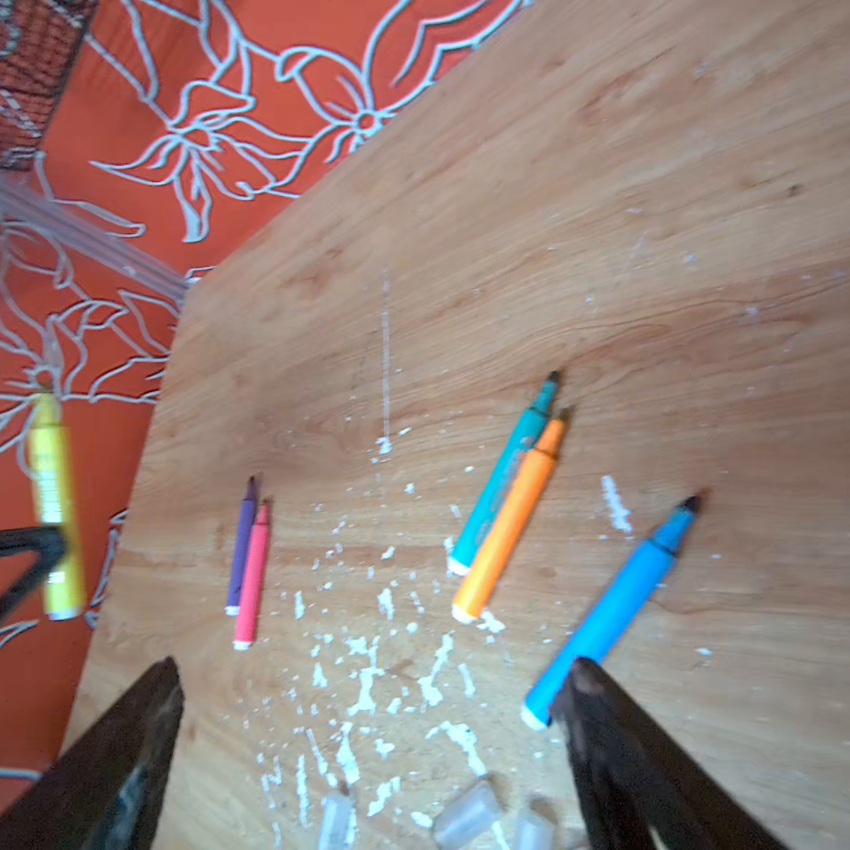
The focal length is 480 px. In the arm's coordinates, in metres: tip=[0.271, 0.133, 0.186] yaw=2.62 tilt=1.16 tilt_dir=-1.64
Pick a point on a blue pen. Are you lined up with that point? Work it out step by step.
Blue pen: pixel (614, 610)
Spot straight below the gripper: (656, 682)
Error right in the image ≈ -0.006 m
Error up in the image ≈ 0.027 m
Image right, in the arm's axes = (cos(yaw), sin(yaw)) = (cos(2.62), sin(2.62)) = (-0.867, 0.498)
Image up, in the arm's axes = (-sin(yaw), cos(yaw)) = (-0.498, -0.867)
Move = error right * image right + error up * image up = -0.006 * (-0.867, 0.498) + 0.027 * (-0.498, -0.867) = (-0.008, -0.026) m
Target = tip + move = (0.271, 0.133) + (-0.008, -0.026) = (0.263, 0.107) m
Distance to move = sqrt((-0.008)^2 + (-0.026)^2) = 0.027 m
Lined up (within 0.02 m)? 0.027 >= 0.02, so no
